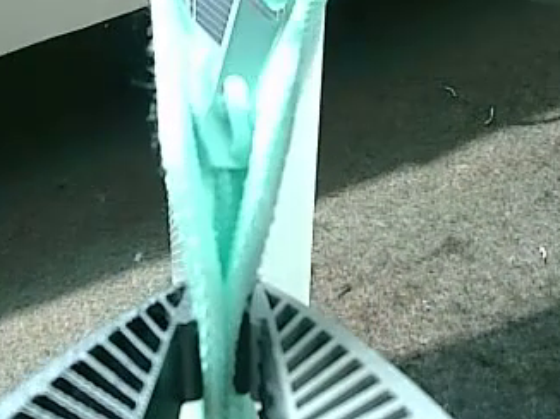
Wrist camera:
How far does the camera sit from the spot at pixel 38,225 in inches? Round it. Answer in a sentence.
The spot at pixel 38,225 has a depth from the camera of 18 inches.
Could you work out the distance between the spot at pixel 301,337 and the spot at pixel 129,127 in inches? Round it. Answer in a sentence.
The actual distance between the spot at pixel 301,337 and the spot at pixel 129,127 is close to 16 inches.
Would you say the spot at pixel 301,337 sits under 8 inches away from the camera? (Y/N)
Y
Which is nearer to the camera, would you say: the spot at pixel 191,352 or the spot at pixel 438,93? Answer in a sentence.
Measured from the camera, the closer of the spot at pixel 191,352 and the spot at pixel 438,93 is the spot at pixel 191,352.
Does the spot at pixel 488,330 lie farther from the camera than the spot at pixel 447,52? (Y/N)
N
please estimate depth for the spot at pixel 129,127
Use inches. Round it. Answer in a sentence.
The spot at pixel 129,127 has a depth from the camera of 20 inches.
Checking: how far is the spot at pixel 488,330 from the spot at pixel 438,93 in inches? Round it. Answer in a sentence.
From the spot at pixel 488,330 to the spot at pixel 438,93 it is 7 inches.
